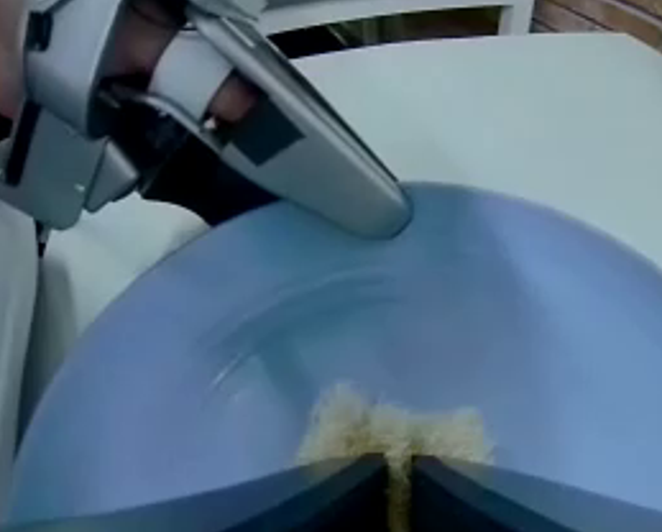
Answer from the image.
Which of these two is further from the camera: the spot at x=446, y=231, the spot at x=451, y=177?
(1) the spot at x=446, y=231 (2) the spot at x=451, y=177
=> 2
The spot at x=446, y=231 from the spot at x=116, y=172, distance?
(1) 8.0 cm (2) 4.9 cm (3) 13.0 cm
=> 3
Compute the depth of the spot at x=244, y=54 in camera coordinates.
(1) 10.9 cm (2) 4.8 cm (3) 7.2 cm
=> 1
